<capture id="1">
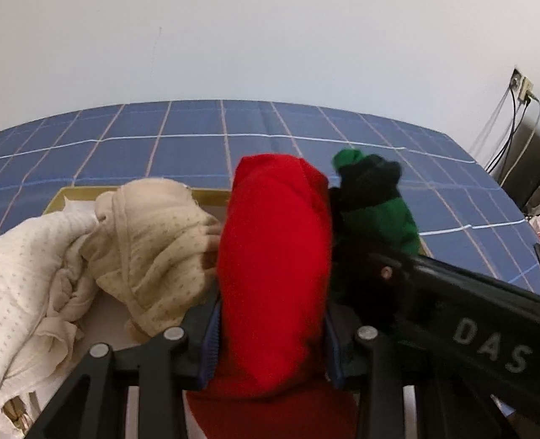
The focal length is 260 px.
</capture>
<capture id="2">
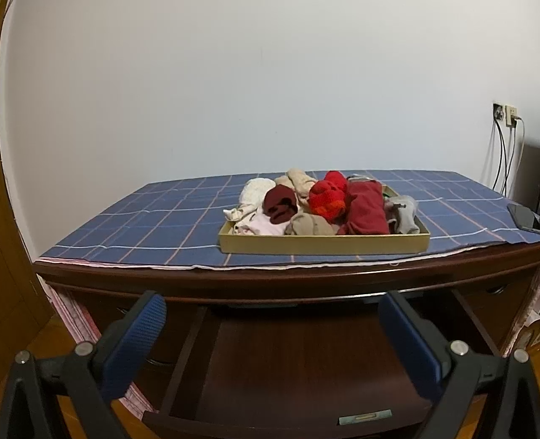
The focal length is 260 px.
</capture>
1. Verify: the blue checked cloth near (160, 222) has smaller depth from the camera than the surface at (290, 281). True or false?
false
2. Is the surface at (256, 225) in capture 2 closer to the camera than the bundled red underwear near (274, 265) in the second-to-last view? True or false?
false
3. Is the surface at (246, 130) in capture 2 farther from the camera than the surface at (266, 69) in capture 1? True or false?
true
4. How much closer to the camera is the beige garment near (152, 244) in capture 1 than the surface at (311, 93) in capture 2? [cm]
58.3
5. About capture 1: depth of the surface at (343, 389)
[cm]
6.6
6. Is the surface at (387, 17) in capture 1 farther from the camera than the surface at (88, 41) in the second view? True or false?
false
